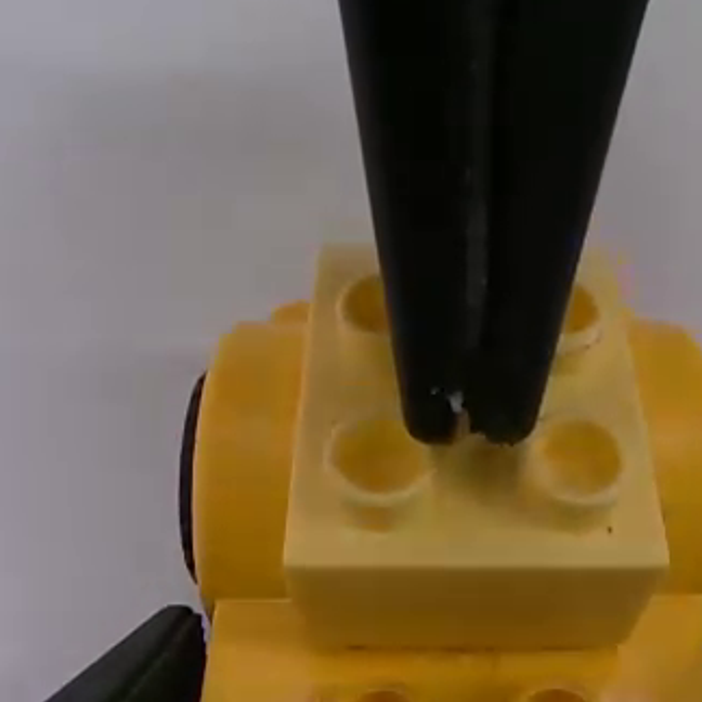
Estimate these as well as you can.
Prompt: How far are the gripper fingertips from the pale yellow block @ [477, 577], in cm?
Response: 3

